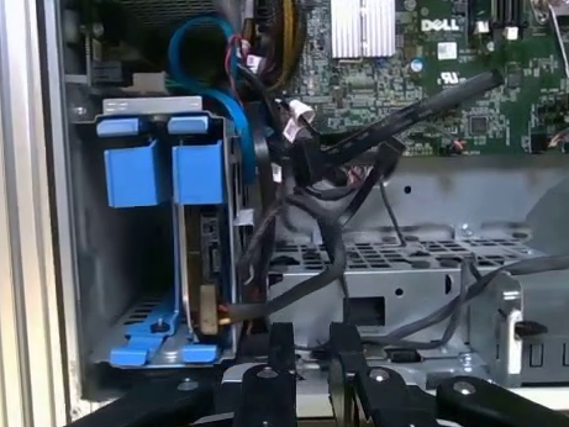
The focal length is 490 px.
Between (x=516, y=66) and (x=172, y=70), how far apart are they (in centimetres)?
23.8

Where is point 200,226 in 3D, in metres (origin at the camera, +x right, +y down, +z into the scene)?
(-0.039, 0.006, 0.223)

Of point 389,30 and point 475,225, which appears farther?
point 475,225

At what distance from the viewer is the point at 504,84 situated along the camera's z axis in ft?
1.127

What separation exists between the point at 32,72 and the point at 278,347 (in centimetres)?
32.4

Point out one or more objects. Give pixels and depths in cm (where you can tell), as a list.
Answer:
- black wires [336, 247]
- disk [203, 262]: 22.5 cm

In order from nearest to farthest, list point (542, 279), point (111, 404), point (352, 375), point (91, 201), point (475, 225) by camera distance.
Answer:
1. point (111, 404)
2. point (352, 375)
3. point (91, 201)
4. point (542, 279)
5. point (475, 225)

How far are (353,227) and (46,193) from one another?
238 millimetres

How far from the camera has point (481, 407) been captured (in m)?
0.100

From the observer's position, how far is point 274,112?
0.273 meters

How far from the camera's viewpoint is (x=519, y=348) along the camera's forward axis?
0.729 feet

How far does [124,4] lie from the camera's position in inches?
9.11

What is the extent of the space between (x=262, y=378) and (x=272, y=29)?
8.30 inches

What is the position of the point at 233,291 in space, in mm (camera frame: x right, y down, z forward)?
(-24, 37, 231)

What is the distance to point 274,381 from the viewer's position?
0.375ft

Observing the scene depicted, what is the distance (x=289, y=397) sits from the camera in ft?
0.346

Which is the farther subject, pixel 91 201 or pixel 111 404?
pixel 91 201

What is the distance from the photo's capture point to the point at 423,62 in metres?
0.338
